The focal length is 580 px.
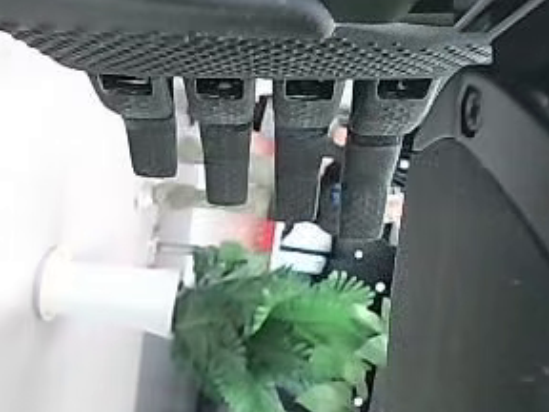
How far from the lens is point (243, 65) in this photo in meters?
0.093

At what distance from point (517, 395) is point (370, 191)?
4.02 inches

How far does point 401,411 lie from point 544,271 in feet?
0.149

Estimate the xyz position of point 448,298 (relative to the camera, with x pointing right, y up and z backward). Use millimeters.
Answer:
(23, -12, -76)

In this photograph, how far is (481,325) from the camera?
0.068 m

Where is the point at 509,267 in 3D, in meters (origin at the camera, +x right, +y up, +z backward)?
(0.025, -0.007, -0.062)

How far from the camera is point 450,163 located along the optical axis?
0.245 feet

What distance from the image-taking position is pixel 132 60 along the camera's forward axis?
3.62 inches

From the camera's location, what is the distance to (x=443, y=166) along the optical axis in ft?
0.251

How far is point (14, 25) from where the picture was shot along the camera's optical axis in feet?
0.208

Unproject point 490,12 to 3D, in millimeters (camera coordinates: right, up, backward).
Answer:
(24, 21, -67)

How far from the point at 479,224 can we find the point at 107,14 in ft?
0.151

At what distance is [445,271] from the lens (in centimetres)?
7.6

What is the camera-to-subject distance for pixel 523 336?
61 mm

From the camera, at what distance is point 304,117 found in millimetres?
142
